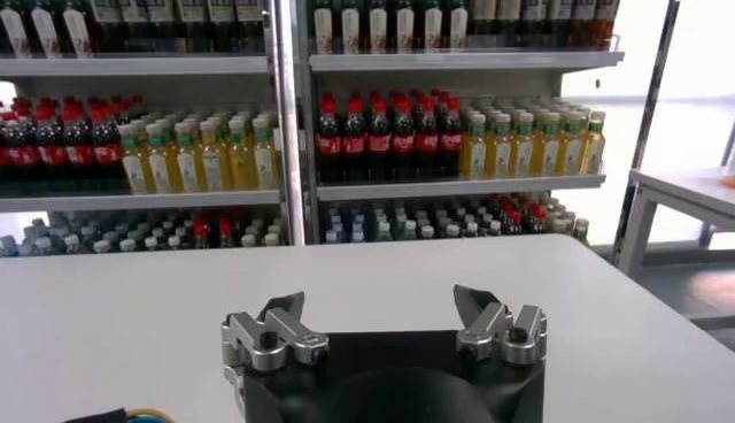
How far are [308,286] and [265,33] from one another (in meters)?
0.797

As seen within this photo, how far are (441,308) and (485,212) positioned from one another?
91.2 centimetres

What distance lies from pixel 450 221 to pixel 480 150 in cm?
25.4

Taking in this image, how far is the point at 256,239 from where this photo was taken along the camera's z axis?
117.3 cm

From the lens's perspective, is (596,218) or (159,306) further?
(596,218)

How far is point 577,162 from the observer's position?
1.155m

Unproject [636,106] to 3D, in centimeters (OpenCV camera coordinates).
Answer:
(117.3, -48.6, 167.2)

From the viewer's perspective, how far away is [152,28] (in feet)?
3.241

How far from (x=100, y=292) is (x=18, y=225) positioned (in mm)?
1771

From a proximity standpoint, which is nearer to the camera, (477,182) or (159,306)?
(159,306)

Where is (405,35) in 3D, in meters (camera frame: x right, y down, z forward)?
(0.092, -0.491, 1.030)

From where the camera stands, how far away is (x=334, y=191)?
109.3 cm

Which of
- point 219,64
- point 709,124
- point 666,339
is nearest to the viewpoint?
point 666,339

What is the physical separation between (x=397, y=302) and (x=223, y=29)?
36.06 inches

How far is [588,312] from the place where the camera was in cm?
42.9

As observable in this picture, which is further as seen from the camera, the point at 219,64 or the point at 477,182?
the point at 477,182

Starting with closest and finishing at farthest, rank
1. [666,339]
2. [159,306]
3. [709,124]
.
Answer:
[666,339] < [159,306] < [709,124]

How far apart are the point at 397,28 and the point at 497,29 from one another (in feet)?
0.927

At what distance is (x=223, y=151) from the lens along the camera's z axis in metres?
1.074

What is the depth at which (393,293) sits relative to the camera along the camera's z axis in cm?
47.2

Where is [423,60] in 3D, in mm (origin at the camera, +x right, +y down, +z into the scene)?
(137, -418, 1021)

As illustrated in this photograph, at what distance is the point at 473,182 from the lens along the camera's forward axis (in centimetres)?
112.4

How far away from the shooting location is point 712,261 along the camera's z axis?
2089mm
